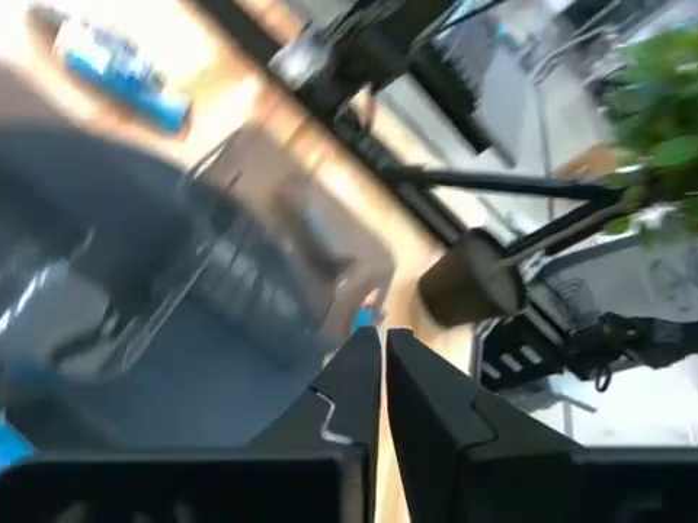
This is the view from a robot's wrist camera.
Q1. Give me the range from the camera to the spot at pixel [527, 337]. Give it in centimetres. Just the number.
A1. 77.3

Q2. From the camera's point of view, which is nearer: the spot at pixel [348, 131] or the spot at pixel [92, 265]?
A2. spot at pixel [92, 265]

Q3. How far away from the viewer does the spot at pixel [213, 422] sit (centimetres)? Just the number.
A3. 35.3

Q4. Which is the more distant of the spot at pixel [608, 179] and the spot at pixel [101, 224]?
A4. spot at pixel [608, 179]

